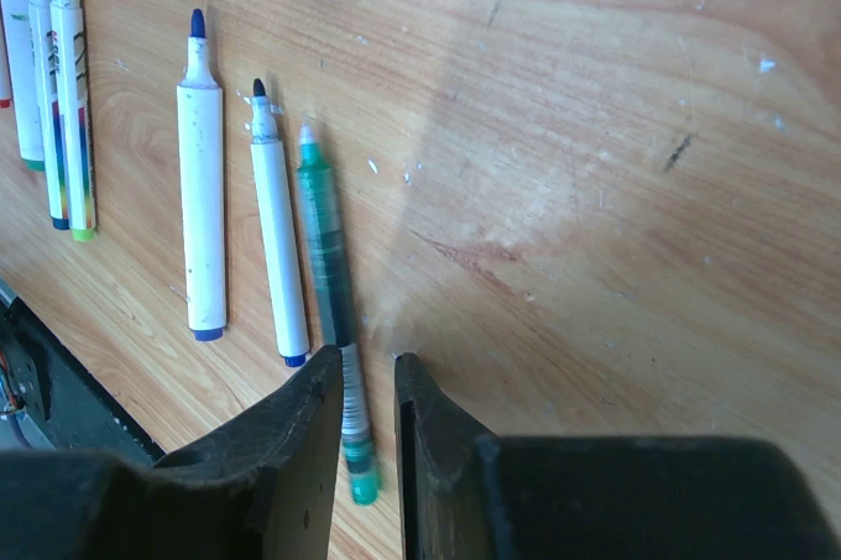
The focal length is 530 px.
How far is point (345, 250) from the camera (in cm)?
15.2
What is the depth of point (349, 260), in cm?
15.2
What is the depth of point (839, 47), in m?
0.076
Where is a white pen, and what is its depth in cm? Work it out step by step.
Position in the image: (199, 95)
Opposite edges: (180, 175), (221, 174)
Apparent span = √((221 - 180)² + (175 - 174)²) = 41 px
Real span ≈ 1.3 cm
Distance = focal length · real span / apparent span = 530 · 1.3 / 41 = 16.8 cm
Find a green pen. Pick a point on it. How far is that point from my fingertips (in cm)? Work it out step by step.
Where the fingertips would meet: pixel (368, 358), depth ≈ 14.9 cm
Green pen: pixel (330, 271), depth ≈ 15.2 cm
Ahead = object depth - fingertip depth = 15.2 - 14.9 = 0.3 cm
Right of the fingertips ≈ -1.1 cm
Down from the fingertips ≈ -2.4 cm
Distance = √(ahead² + right² + down²) = √(0.3² + (-1.1)² + (-2.4)²) = 2.7 cm
